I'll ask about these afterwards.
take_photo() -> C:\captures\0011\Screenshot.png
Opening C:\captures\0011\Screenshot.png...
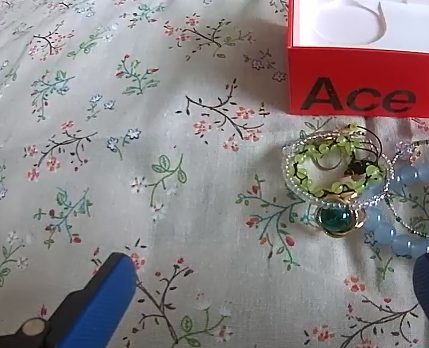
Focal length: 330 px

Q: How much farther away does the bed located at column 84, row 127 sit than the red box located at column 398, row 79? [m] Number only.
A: 0.061
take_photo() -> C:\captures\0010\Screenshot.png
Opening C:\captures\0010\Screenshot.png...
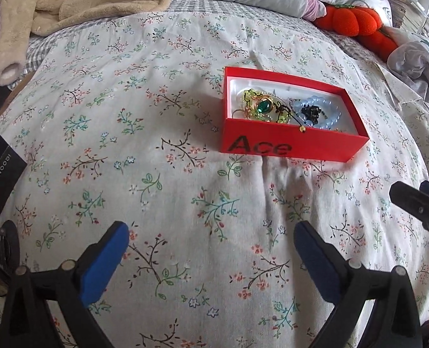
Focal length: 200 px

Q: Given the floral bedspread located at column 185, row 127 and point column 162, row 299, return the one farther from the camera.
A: floral bedspread located at column 185, row 127
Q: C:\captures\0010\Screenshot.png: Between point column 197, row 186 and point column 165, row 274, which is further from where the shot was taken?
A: point column 197, row 186
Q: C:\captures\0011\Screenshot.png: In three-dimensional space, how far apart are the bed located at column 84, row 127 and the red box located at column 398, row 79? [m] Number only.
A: 0.204
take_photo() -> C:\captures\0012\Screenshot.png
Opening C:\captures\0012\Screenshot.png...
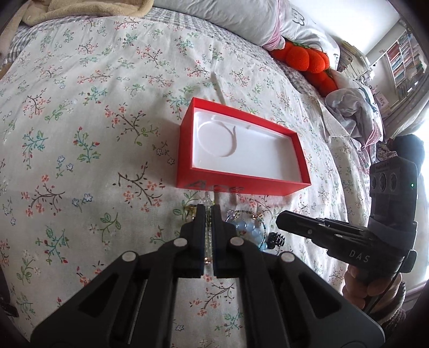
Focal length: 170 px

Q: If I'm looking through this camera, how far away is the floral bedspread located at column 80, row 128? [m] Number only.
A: 0.152
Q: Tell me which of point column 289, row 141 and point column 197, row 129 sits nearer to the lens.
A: point column 197, row 129
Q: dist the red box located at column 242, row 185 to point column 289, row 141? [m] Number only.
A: 0.126
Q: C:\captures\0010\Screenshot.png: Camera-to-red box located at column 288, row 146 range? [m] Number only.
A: 0.204
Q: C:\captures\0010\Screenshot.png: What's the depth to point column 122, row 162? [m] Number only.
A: 0.190
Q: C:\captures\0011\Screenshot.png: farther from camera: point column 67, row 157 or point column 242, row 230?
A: point column 67, row 157
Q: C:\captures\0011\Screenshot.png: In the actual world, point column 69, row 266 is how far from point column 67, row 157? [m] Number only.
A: 0.074
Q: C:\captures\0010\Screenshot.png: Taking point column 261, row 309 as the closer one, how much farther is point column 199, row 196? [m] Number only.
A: 0.054
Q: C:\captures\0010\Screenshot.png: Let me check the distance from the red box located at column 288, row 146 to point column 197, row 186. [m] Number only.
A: 0.108
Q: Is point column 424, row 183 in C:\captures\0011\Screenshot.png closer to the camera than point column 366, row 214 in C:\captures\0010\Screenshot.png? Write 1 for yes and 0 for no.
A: 1
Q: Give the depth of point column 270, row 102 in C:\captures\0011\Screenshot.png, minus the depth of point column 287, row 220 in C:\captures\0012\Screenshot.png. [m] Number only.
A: 0.063
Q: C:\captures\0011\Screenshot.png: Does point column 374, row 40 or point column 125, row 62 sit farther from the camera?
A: point column 125, row 62
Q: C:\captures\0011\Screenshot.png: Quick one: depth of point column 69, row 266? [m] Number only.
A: 0.171
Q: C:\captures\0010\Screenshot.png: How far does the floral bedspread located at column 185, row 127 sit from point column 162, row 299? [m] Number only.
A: 0.184
